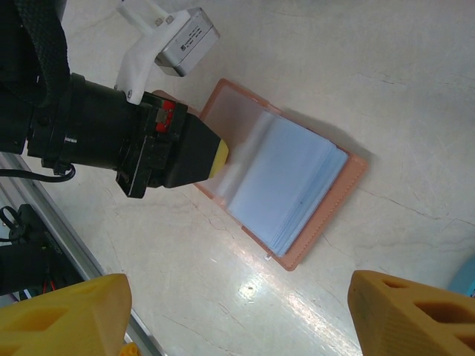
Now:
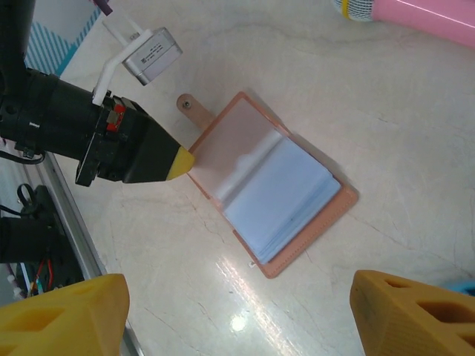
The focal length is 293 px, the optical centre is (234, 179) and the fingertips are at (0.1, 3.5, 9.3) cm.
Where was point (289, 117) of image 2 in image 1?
[281, 93]
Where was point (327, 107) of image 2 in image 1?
[322, 76]
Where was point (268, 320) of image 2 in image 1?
[294, 312]
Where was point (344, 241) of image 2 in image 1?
[362, 219]
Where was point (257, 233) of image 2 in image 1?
[267, 225]
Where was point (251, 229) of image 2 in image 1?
[261, 221]
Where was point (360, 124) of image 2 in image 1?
[362, 89]
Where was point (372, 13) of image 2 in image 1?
out of view
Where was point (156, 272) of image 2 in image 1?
[168, 278]
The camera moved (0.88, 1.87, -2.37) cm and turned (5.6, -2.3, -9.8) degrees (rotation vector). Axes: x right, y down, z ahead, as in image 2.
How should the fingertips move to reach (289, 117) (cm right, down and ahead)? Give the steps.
Match in image 1: (281, 93)
Lens distortion: small
Corrected for the turn = (281, 93) rotated by (-5.6, 2.3, 9.8) degrees = (303, 133)
Disparity in y = 133 - 117 = 16 px
Pixels from centre = 133 - 179 = -46 px
Depth = (focal length * move down - pixels from centre * move ahead) / disparity = (293 * 1.87 - (-46) * (-2.37)) / 16 = (547.91 - 109.02) / 16 = 438.89 / 16 = 27.4 cm
Right of the camera = (x - centre x) * depth / focal length = (289 - 234) * 27.4 / 293 = 5.1 cm
Down from the camera = (y - centre y) * depth / focal length = (117 - 179) * 27.4 / 293 = -5.8 cm
From the fingertips = (right, down, depth) - fingertips = (5.1, -5.8, 27.4) - (0.1, 3.5, 9.3) = (5.0, -9.3, 18.1) cm
Between the fingers? no
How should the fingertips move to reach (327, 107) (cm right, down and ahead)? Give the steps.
Match in image 1: (322, 76)
Lens distortion: small
Corrected for the turn = (322, 76) rotated by (-5.6, 2.3, 9.8) degrees = (346, 123)
Disparity in x = 346 - 327 = 19 px
Pixels from centre = 346 - 234 = 112 px
Depth = (focal length * move right - pixels from centre * move ahead) / disparity = (293 * 0.88 - 112 * (-2.37)) / 19 = (257.84 - (-265.44)) / 19 = 523.28 / 19 = 27.5 cm
Right of the camera = (x - centre x) * depth / focal length = (327 - 234) * 27.5 / 293 = 8.7 cm
Down from the camera = (y - centre y) * depth / focal length = (107 - 179) * 27.5 / 293 = -6.8 cm
From the fingertips = (right, down, depth) - fingertips = (8.7, -6.8, 27.5) - (0.1, 3.5, 9.3) = (8.6, -10.3, 18.2) cm
Between the fingers? no
